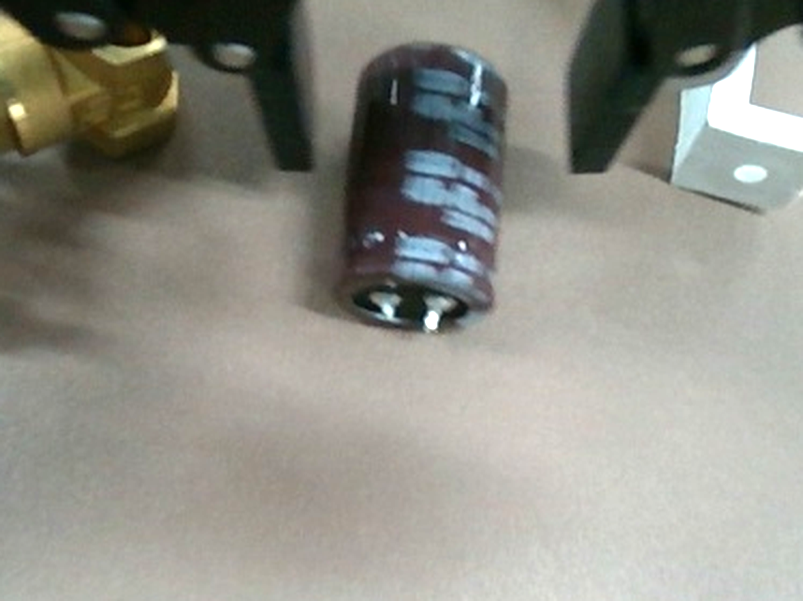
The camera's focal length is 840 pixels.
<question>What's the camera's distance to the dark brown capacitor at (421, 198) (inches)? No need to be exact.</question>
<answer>6 inches</answer>
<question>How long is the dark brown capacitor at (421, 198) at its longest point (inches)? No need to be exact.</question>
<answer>2 inches</answer>
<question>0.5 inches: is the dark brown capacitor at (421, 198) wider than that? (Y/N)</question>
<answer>Y</answer>
